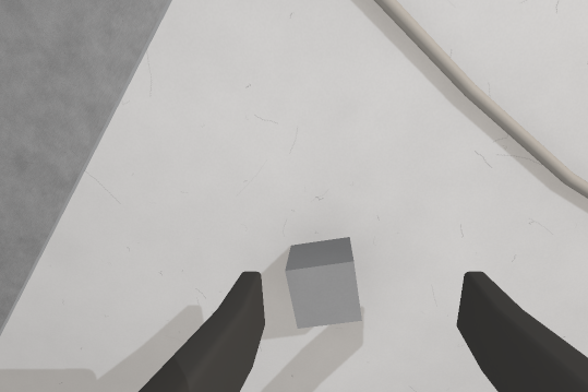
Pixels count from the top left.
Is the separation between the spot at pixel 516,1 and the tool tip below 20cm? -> Yes
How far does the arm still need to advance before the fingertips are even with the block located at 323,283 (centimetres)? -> The block located at 323,283: 1.2cm.
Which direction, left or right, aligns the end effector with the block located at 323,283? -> My answer: left.
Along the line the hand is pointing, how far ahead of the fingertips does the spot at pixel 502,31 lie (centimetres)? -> Still 3.8cm.
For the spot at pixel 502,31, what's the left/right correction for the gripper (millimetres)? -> About 47mm right.
